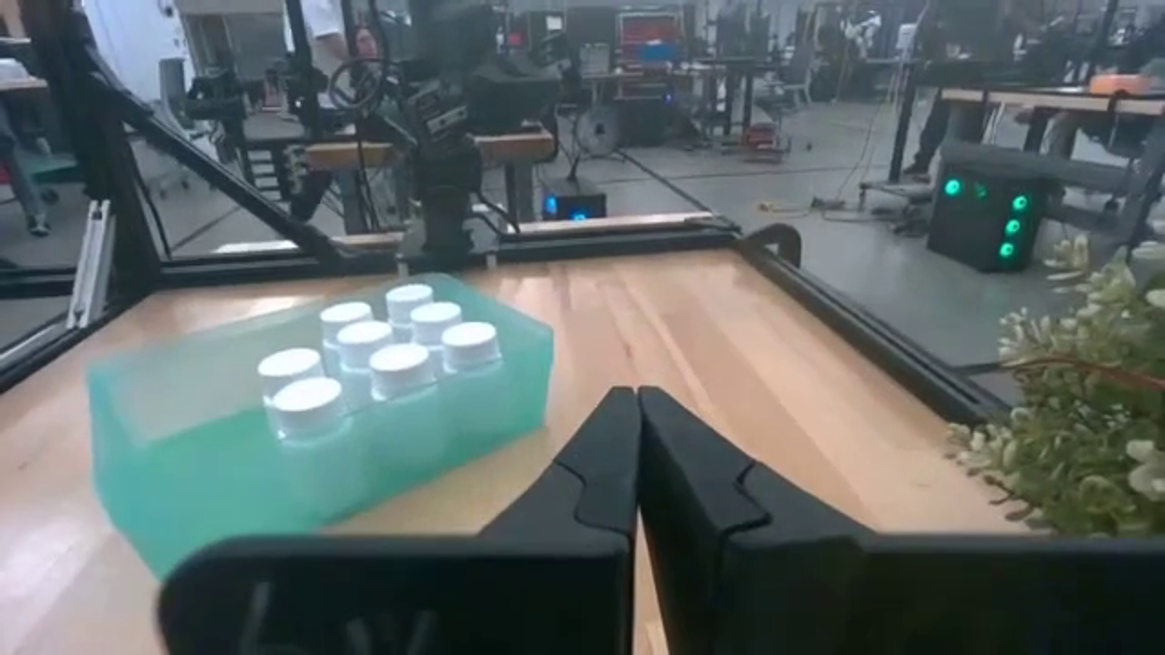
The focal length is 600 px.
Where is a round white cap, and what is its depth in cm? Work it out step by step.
Position in the image: (470, 337)
Endpoints: (444, 350), (498, 339)
Span in the image = √((498 − 444)² + (350 − 339)²) = 55 px
True span ≈ 3.5 cm
Distance = focal length × true span ÷ span in the image = 600 × 3.5 ÷ 55 = 38.2 cm
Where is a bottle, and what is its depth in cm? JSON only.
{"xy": [341, 315], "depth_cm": 43.0}
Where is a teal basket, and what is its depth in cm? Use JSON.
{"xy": [195, 483], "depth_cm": 27.6}
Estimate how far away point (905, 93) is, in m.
4.052
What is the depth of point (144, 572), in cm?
30.5
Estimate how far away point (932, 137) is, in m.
3.882
